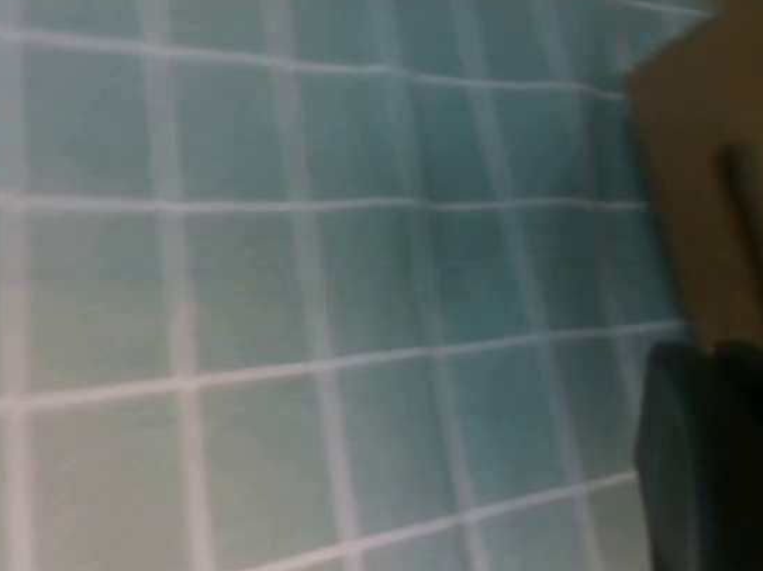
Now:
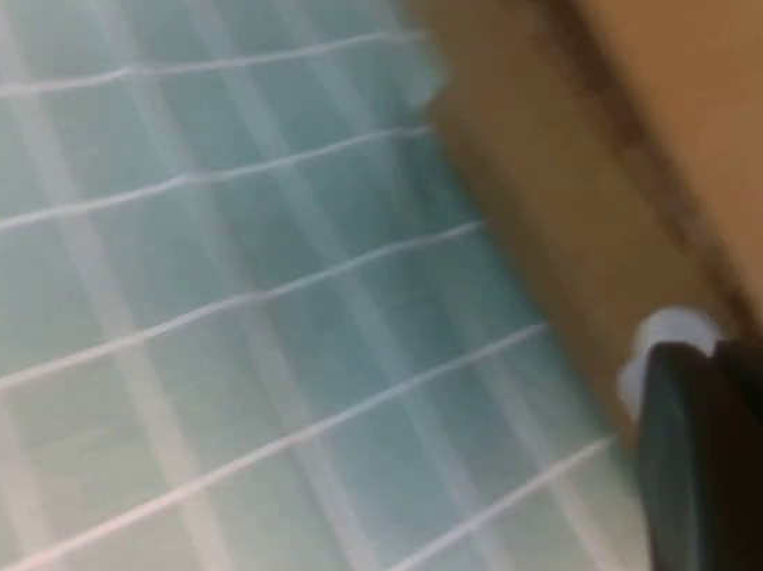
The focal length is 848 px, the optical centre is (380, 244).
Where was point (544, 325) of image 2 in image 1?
[681, 323]
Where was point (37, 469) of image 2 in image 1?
[198, 297]
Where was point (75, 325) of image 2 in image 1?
[260, 175]
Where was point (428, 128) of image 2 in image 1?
[622, 96]
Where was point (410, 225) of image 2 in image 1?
[581, 185]
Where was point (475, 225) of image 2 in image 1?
[642, 206]
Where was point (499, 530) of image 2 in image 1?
[591, 505]
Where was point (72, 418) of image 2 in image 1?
[239, 261]
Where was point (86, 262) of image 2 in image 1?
[283, 119]
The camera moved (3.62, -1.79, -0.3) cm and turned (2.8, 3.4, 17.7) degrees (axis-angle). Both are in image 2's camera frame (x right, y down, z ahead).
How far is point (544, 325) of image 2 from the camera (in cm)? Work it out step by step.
Match in image 1: (681, 323)
Lens distortion: small
Corrected for the turn = (681, 323) rotated by (-2.8, -3.4, -17.7) degrees = (643, 276)
Parallax in x = 643 − 544 = 99 px
Pixels from centre = 643 − 380 = 263 px
Depth = (focal length × move right − pixels from centre × move ahead) / parallax = (848 × 3.62 − 263 × (-0.3)) / 99 = (3069.76 − (-78.9)) / 99 = 3148.66 / 99 = 31.8 cm
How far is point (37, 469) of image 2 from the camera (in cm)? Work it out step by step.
Match in image 1: (198, 297)
Lens distortion: small
Corrected for the turn = (198, 297) rotated by (-2.8, -3.4, -17.7) degrees = (176, 401)
Parallax in x = 176 − 37 = 139 px
Pixels from centre = 176 − 380 = -204 px
Depth = (focal length × move right − pixels from centre × move ahead) / parallax = (848 × 3.62 − (-204) × (-0.3)) / 139 = (3069.76 − 61.2) / 139 = 3008.56 / 139 = 21.6 cm
